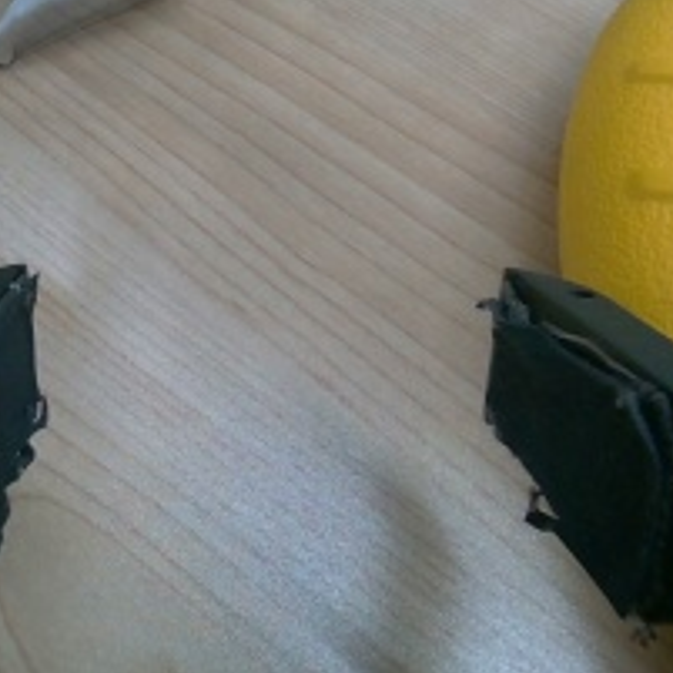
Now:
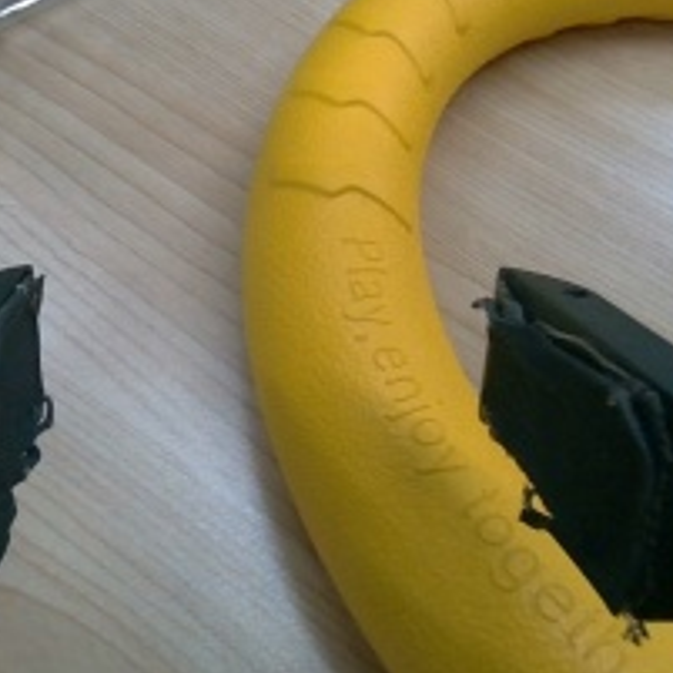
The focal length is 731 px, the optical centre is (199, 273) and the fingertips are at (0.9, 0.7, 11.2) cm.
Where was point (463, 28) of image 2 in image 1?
out of view
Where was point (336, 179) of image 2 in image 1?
out of view
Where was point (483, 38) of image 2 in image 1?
out of view
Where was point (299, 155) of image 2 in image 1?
out of view
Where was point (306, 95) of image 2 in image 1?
[659, 81]
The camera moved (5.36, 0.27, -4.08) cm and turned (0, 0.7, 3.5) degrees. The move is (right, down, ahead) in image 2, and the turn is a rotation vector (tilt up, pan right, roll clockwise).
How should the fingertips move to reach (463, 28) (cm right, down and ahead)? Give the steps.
In image 1: out of view, so can't triangulate
Estimated depth ~ 18.8 cm
Right of the camera = (x - centre x) * depth / focal length = (463 - 199) * 18.8 / 731 = 6.8 cm
Down from the camera = (y - centre y) * depth / focal length = (28 - 273) * 18.8 / 731 = -6.3 cm
Offset = (right, down, depth) - fingertips = (6.8, -6.3, 18.8) - (0.9, 0.7, 11.2) = (5.9, -7.0, 7.6) cm
Between the fingers? no
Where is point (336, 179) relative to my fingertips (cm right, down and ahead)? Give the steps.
In image 1: out of view, so can't triangulate
Estimated depth ~ 15.3 cm
Right of the camera = (x - centre x) * depth / focal length = (336 - 199) * 15.3 / 731 = 2.9 cm
Down from the camera = (y - centre y) * depth / focal length = (179 - 273) * 15.3 / 731 = -2.0 cm
Offset = (right, down, depth) - fingertips = (2.9, -2.0, 15.3) - (0.9, 0.7, 11.2) = (2.0, -2.7, 4.1) cm
Between the fingers? no
